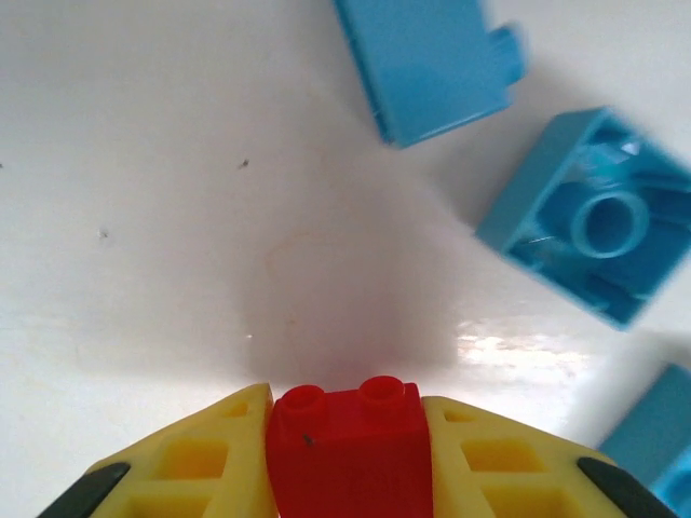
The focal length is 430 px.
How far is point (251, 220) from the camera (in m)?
0.102
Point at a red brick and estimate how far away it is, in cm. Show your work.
Location: (348, 459)
Opposite edges: (266, 447), (430, 447)
Apparent size = 430 - 266 = 164 px
Real size ≈ 2.7 cm
Distance from the camera = focal length · real size / apparent size = 430 · 2.7 / 164 = 7.1 cm
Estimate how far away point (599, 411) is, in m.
0.114
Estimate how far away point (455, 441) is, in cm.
7.0
